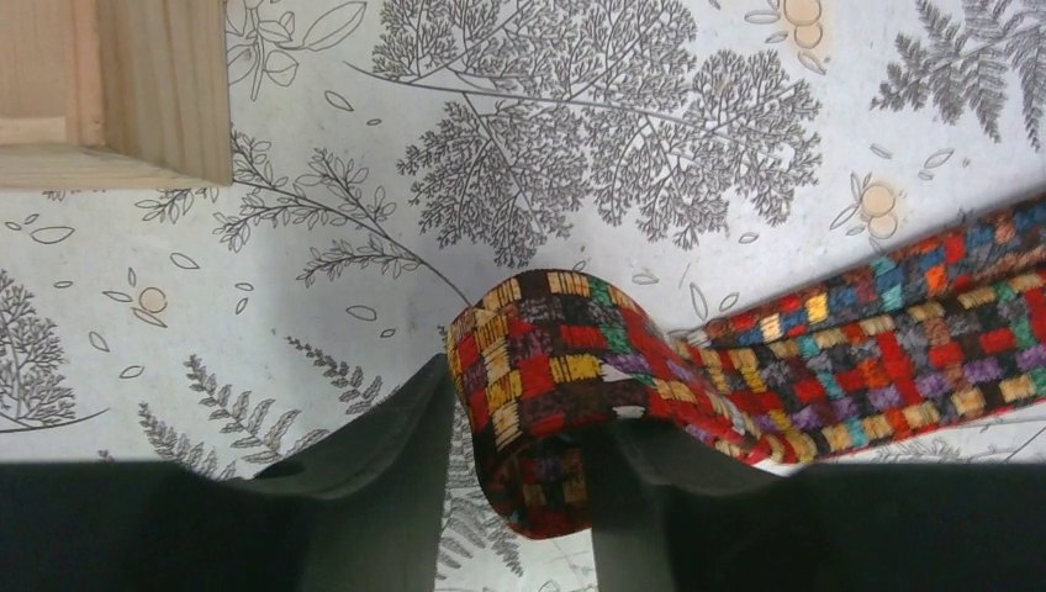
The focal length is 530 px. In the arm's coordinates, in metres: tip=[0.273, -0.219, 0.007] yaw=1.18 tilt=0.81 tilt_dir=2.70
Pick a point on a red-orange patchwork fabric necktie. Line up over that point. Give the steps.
Red-orange patchwork fabric necktie: at (894, 352)
Spot straight below the gripper: (517, 368)
Gap right in the picture ≈ 0.111 m
Gap up in the picture ≈ 0.004 m
Picture right, in the arm's axes = (cos(yaw), sin(yaw)) = (cos(1.18), sin(1.18)) = (0.381, 0.925)
Picture up, in the arm's axes = (-sin(yaw), cos(yaw)) = (-0.925, 0.381)
Move = gap right × picture right + gap up × picture up = 0.111 × (0.381, 0.925) + 0.004 × (-0.925, 0.381) = (0.039, 0.104) m
Target = tip + move = (0.273, -0.219) + (0.039, 0.104) = (0.312, -0.115) m
Length of the move = √(0.039² + 0.104²) = 0.111 m
Lined up to begin with (within 0.02 m)? 0.111 ≥ 0.02, so no
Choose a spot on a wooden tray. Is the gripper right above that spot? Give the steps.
Wooden tray: at (114, 74)
Spot straight below the gripper: (517, 368)
Gap right in the picture ≈ -0.079 m
Gap up in the picture ≈ 0.065 m
Picture right, in the arm's axes = (cos(yaw), sin(yaw)) = (cos(1.18), sin(1.18)) = (0.381, 0.925)
Picture up, in the arm's axes = (-sin(yaw), cos(yaw)) = (-0.925, 0.381)
Move = gap right × picture right + gap up × picture up = -0.079 × (0.381, 0.925) + 0.065 × (-0.925, 0.381) = (-0.090, -0.048) m
Target = tip + move = (0.273, -0.219) + (-0.090, -0.048) = (0.183, -0.267) m
Length of the move = √((-0.090)² + (-0.048)²) = 0.102 m
Lined up (within 0.02 m)? 0.102 ≥ 0.02, so no
